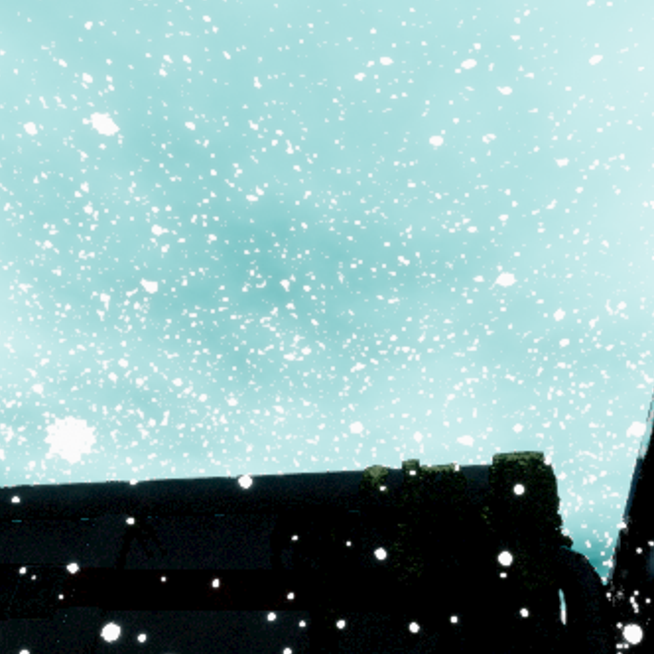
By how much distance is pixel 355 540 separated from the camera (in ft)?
47.7

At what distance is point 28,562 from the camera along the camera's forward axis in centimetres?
1709

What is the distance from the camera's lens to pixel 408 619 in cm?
1270

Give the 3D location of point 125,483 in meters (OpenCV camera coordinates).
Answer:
(-5.52, 4.45, 17.50)

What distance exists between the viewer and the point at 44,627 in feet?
51.5

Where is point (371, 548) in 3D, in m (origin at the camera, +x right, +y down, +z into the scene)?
(1.07, 5.34, 14.36)

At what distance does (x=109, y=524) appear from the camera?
55.1ft

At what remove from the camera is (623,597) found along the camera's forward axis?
35451 millimetres

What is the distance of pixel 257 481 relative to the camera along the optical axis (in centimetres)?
1624

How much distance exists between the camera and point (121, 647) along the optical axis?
14.7 m

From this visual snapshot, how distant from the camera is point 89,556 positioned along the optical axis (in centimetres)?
1636
